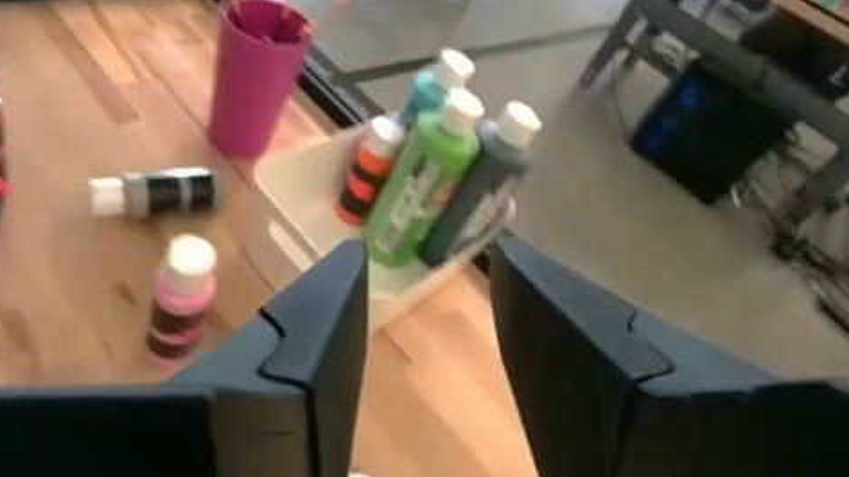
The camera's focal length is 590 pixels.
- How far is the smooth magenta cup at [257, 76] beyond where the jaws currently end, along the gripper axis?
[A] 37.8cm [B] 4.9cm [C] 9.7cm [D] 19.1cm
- [A] 37.8cm
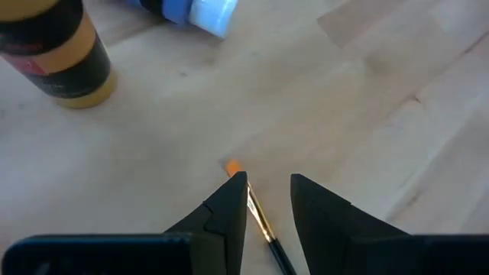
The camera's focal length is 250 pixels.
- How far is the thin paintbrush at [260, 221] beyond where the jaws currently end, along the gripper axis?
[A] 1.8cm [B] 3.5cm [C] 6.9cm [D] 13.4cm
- [A] 1.8cm
